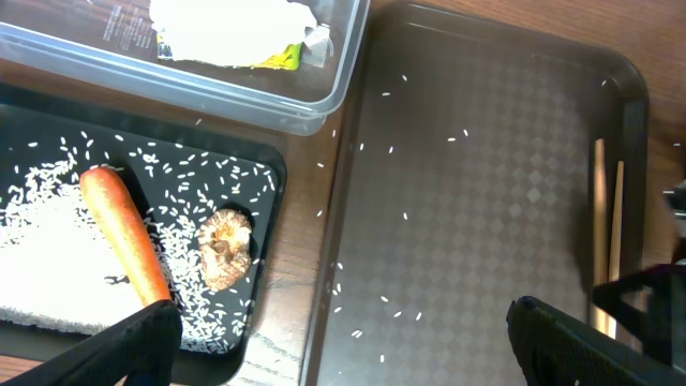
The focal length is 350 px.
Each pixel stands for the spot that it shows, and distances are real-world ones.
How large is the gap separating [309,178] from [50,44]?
199 millimetres

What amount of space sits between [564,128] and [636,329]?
0.189 metres

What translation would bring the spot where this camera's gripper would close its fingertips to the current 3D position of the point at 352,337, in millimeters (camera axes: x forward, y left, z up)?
(206, -6, -91)

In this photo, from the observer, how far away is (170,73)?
233 millimetres

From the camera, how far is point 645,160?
0.343 meters

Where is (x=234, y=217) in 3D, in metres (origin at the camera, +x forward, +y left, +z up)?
(0.285, 0.091, -0.019)

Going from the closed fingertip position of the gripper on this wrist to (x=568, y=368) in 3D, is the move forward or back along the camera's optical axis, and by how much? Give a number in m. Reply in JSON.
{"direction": "back", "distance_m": 0.023}

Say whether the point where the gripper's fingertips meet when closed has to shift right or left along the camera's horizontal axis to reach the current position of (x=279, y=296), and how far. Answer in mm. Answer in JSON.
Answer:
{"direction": "left", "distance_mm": 57}

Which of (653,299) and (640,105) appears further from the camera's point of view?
(640,105)

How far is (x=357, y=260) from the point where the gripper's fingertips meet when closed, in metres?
0.216

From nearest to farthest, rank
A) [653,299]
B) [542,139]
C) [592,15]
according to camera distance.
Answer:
[653,299] → [542,139] → [592,15]

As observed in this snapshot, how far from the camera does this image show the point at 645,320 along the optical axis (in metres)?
0.239

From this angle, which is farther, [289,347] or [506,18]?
[506,18]

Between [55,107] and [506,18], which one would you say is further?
[506,18]

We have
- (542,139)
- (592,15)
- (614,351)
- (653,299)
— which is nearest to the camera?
(614,351)

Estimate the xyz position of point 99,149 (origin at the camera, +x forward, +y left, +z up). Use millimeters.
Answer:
(293, 209, 37)

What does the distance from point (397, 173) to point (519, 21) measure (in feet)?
0.690

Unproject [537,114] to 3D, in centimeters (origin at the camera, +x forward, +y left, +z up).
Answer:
(34.5, -19.1, 7.9)

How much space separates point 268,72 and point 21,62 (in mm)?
206

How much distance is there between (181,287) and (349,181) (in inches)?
6.64

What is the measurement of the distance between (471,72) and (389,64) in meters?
0.082

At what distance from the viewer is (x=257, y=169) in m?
0.306

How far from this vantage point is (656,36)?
37.5 cm

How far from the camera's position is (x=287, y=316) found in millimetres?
299

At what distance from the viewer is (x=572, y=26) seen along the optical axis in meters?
0.364

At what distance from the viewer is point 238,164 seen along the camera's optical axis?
0.305 meters

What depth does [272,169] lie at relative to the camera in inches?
12.15
